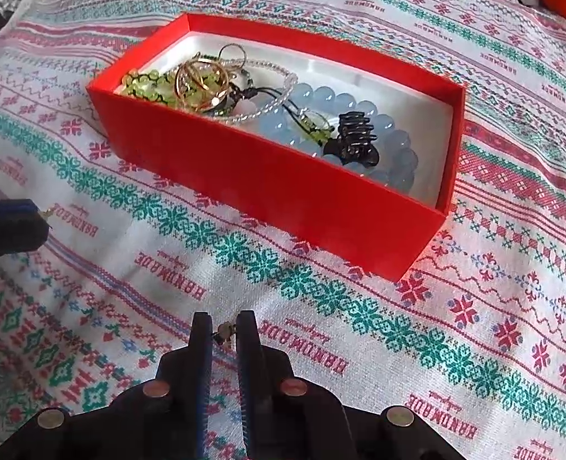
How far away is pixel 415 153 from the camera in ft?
0.474

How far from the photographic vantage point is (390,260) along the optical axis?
142mm

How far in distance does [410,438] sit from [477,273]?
0.392ft

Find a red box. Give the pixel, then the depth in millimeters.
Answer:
(268,189), 145 millimeters

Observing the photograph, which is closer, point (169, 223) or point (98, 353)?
point (98, 353)

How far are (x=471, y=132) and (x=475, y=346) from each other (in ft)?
0.445

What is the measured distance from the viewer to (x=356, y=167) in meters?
0.138

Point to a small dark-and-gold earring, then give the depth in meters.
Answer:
[224,333], 0.139 meters

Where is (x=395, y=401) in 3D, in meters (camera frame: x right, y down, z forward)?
(0.048, 0.068, 0.122)

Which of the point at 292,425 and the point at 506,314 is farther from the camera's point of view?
the point at 506,314

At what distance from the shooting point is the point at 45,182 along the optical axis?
16.7 cm

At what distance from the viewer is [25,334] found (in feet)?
0.415

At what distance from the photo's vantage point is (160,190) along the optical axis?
17.4 centimetres

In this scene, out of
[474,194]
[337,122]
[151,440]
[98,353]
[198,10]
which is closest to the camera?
[151,440]

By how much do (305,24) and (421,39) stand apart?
0.111 metres

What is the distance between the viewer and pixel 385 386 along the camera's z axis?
126 mm

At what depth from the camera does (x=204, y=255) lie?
6.12 inches

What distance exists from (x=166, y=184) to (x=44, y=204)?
7.5 cm

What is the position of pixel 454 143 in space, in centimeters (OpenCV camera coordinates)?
(7.5, -3.6, 13.1)
